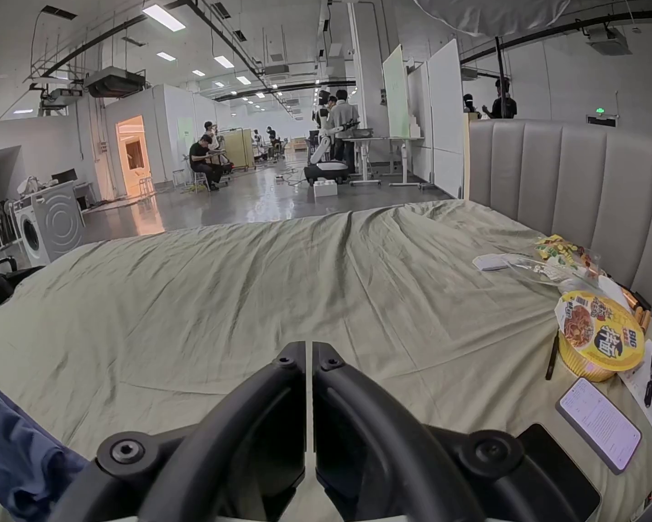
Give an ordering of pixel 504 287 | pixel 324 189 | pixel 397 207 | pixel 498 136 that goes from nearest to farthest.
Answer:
1. pixel 504 287
2. pixel 498 136
3. pixel 397 207
4. pixel 324 189

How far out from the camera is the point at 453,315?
0.42 meters

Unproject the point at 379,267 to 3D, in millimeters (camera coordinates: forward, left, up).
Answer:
(591, -124, -16)

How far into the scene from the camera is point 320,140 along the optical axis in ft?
12.58

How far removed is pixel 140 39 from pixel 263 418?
8.19m

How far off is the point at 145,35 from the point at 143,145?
315.4cm

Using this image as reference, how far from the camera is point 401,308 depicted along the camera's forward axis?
0.45m

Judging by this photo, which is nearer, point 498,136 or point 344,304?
point 344,304

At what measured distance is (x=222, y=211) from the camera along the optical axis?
3.42 metres

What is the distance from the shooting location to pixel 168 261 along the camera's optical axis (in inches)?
27.48

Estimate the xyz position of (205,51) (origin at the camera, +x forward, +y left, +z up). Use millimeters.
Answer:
(5080, 3349, 5812)

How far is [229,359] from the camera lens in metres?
0.37

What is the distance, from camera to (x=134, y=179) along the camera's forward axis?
5759mm

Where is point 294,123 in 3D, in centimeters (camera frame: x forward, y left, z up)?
(653.2, 85.5, 383.6)

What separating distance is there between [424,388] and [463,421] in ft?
0.23

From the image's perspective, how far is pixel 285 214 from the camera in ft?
9.67

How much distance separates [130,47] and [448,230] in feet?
26.91

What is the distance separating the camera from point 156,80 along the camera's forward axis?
5.01 metres

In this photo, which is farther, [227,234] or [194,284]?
[227,234]

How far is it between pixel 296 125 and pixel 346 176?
3.75 meters

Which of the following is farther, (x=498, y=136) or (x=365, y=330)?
(x=498, y=136)

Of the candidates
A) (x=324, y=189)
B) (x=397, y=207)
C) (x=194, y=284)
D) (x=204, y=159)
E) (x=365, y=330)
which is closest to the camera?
(x=365, y=330)

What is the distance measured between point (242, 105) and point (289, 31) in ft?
8.80
